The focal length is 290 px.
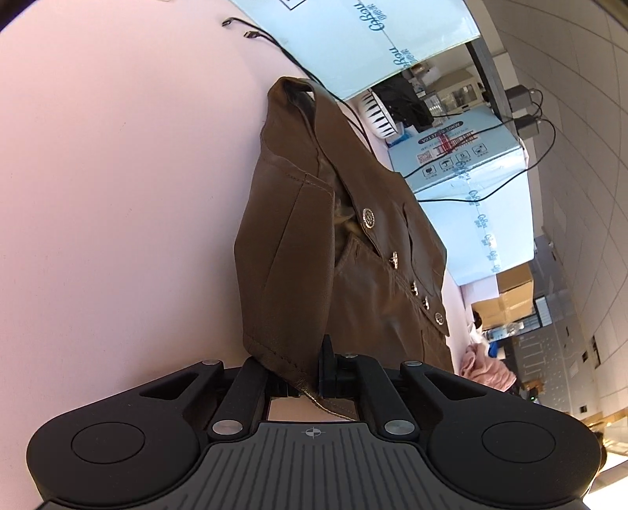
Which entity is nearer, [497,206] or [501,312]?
[497,206]

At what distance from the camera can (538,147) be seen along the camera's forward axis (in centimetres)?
347.1

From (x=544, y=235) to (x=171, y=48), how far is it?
645.0cm

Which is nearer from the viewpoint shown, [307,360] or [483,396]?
[483,396]

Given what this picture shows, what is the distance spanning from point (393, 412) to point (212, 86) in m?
0.230

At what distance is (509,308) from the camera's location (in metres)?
1.031

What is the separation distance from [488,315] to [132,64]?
1331mm

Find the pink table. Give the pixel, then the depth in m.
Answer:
[118, 196], 0.102 m

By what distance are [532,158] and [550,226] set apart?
135.7 cm

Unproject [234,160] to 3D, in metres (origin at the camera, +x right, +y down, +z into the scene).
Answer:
(-0.052, -0.072, 0.176)

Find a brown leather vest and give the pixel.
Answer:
(314,243)

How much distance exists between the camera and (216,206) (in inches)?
5.94

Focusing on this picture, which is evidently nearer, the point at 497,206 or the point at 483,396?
the point at 483,396

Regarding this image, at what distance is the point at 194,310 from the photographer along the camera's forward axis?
0.395ft

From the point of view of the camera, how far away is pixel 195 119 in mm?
156

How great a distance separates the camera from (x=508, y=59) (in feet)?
8.630

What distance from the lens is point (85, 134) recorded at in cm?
9.1

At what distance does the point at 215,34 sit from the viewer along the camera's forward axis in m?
0.207

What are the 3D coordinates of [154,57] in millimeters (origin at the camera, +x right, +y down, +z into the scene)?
(-108, -144, 135)
